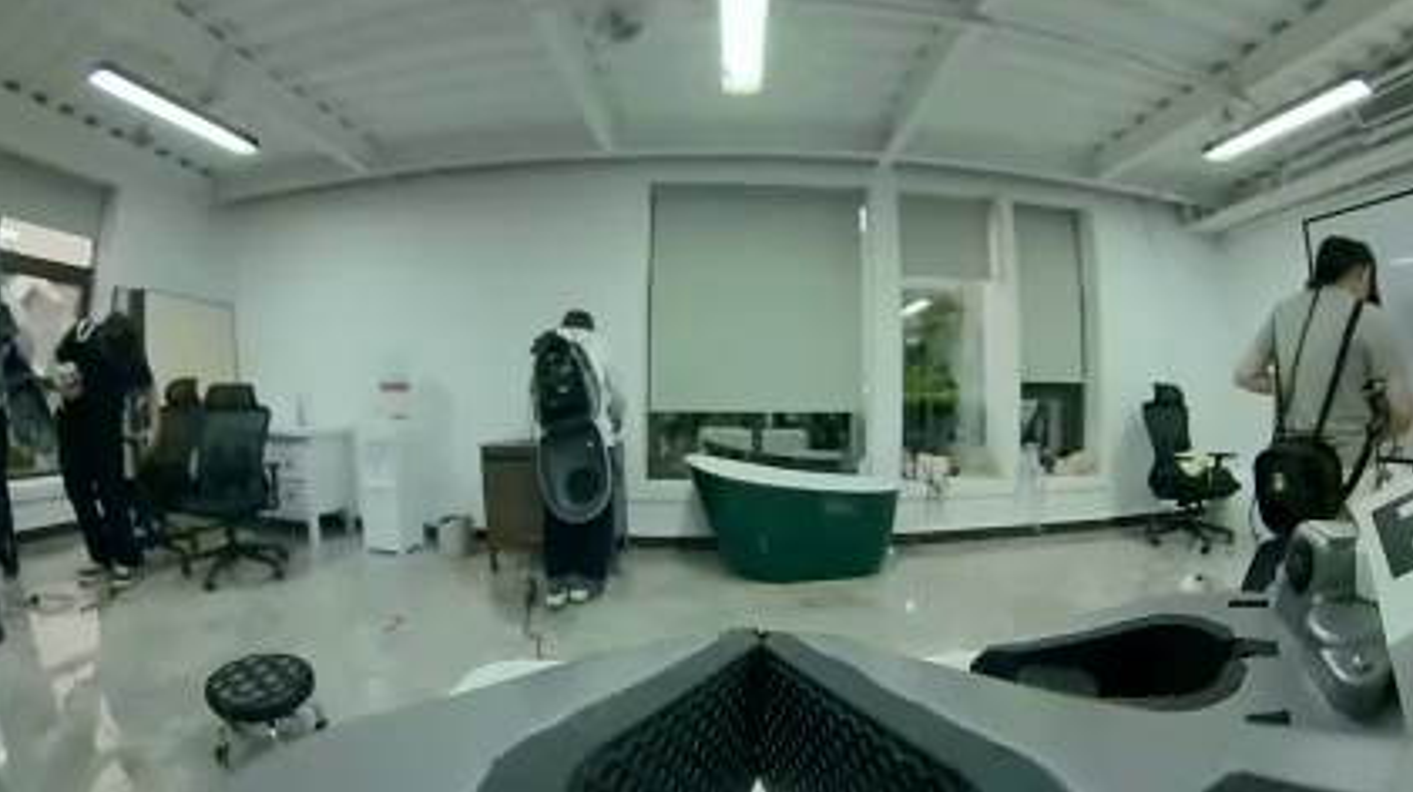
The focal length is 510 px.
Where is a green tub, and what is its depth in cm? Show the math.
Position in the image: (827, 511)
Opposite edges: (702, 513), (891, 538)
Apparent size = sqrt((891 - 702)^2 + (538 - 513)^2) = 191 px
Real size: about 112.6 cm
Distance = focal length * real size / apparent size = 510 * 112.6 / 191 = 300.7 cm
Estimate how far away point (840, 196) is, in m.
3.643
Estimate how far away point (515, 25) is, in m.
2.138
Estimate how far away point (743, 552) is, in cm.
282.9
